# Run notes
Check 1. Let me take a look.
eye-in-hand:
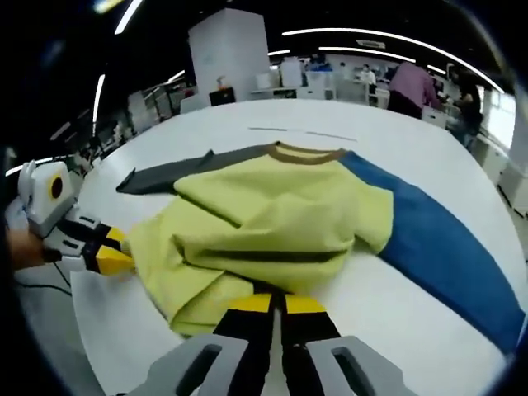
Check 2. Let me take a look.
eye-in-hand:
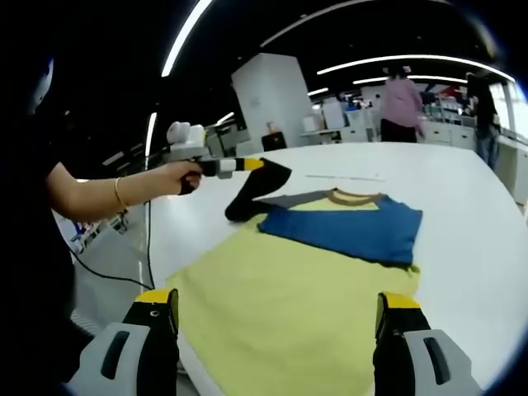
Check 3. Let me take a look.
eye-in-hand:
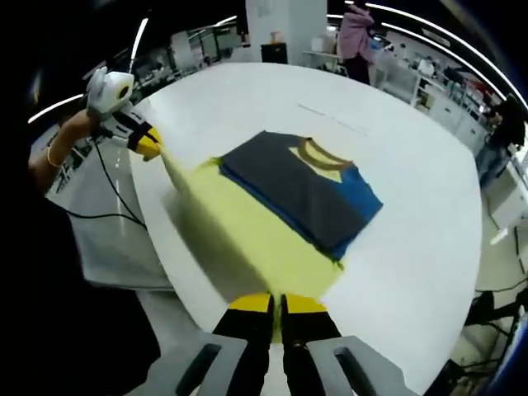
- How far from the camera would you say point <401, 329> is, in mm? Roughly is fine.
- 169 mm
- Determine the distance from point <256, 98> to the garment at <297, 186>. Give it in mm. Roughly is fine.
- 493 mm
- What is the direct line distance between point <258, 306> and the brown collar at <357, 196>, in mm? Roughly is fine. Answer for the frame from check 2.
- 316 mm
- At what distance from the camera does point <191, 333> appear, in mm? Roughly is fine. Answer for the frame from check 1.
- 95 mm
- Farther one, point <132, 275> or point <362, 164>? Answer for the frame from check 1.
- Point <362, 164>
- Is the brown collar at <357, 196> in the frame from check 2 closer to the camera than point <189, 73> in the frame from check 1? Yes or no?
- Yes
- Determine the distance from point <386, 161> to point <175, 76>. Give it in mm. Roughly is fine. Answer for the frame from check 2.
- 3959 mm
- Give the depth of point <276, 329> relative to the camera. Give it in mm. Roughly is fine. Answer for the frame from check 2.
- 167 mm
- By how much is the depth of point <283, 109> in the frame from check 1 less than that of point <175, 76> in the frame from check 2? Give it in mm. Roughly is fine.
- 1712 mm
